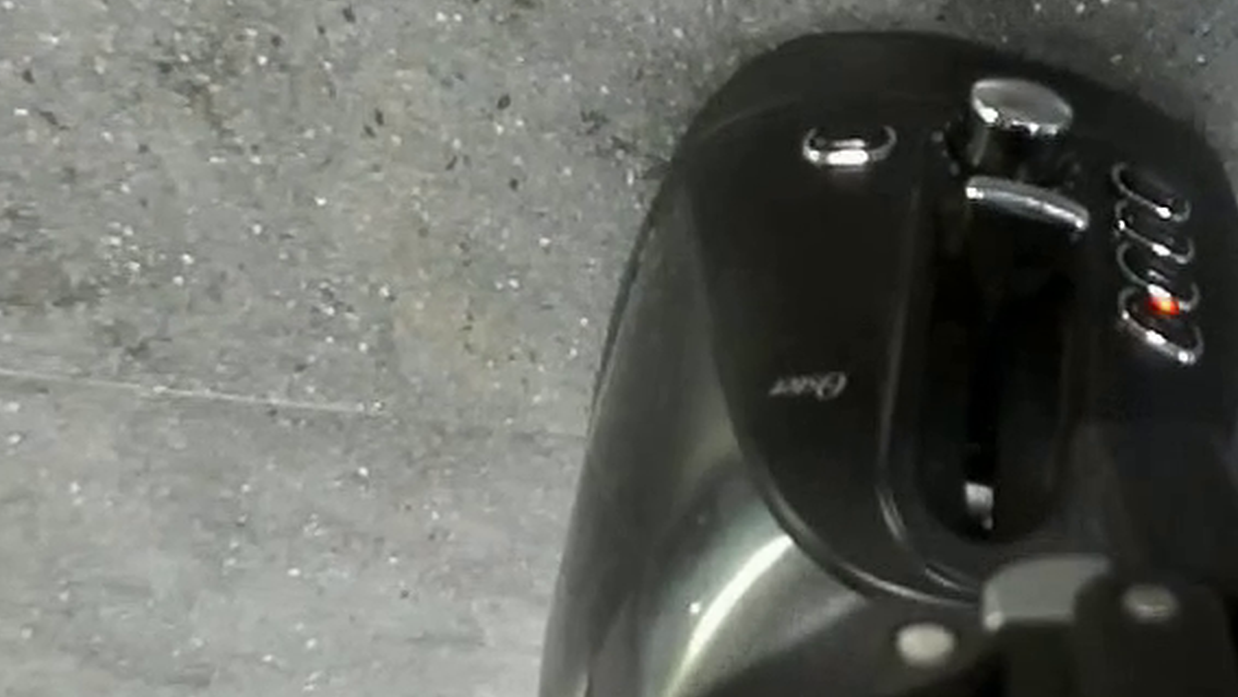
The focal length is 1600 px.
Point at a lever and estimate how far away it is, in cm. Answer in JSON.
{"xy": [1029, 204], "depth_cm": 32.4}
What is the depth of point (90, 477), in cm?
51.3
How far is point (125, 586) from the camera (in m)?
0.545
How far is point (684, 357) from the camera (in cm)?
32.3
